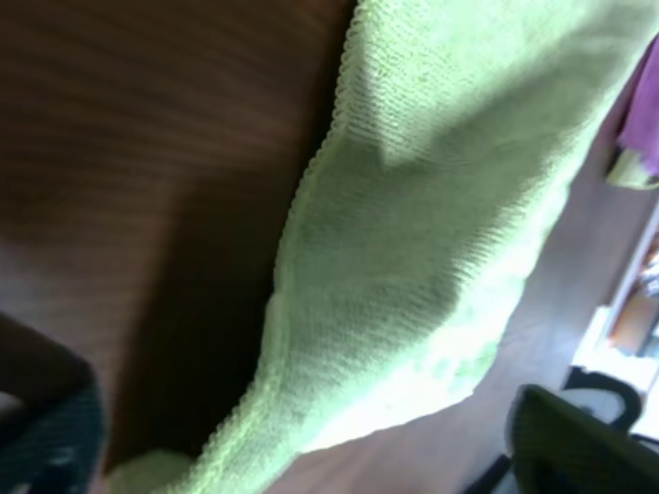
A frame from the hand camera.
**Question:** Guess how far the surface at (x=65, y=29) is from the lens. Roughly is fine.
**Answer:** 7 cm

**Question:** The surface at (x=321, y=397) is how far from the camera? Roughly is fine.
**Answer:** 9 cm

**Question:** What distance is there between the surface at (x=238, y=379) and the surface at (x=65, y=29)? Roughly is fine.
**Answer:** 10 cm

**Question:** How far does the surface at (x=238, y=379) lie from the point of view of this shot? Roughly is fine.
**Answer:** 13 cm

